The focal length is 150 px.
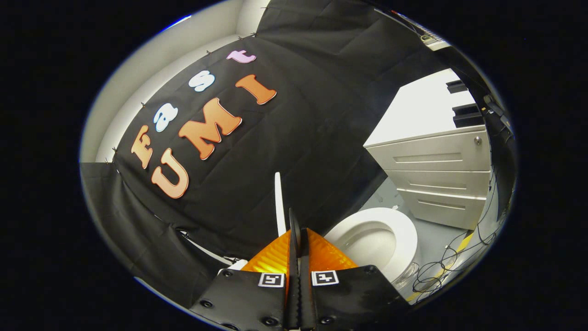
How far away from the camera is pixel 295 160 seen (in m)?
0.979

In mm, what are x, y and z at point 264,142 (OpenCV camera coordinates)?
(-214, -213, 921)

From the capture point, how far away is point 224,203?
0.891m

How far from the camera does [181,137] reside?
770 millimetres

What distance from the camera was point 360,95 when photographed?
98.0 cm

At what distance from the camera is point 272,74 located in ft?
2.904

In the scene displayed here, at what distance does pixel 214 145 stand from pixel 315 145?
2.199 ft

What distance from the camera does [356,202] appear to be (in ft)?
3.779

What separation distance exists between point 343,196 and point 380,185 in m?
0.358

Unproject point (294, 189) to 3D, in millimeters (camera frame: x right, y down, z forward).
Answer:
(-29, 138, 999)

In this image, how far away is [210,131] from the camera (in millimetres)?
820

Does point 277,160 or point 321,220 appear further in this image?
point 321,220

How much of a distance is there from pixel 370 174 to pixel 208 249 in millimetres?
1521

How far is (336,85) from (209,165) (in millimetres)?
1125

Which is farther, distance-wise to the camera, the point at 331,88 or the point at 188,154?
the point at 331,88

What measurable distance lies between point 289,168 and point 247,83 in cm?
77.0

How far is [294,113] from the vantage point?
95.3 centimetres

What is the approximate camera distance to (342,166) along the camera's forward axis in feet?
3.505

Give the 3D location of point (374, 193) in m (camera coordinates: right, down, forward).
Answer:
(0.631, 0.211, 1.127)

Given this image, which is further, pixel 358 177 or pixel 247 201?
pixel 358 177

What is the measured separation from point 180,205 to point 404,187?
131.8 centimetres
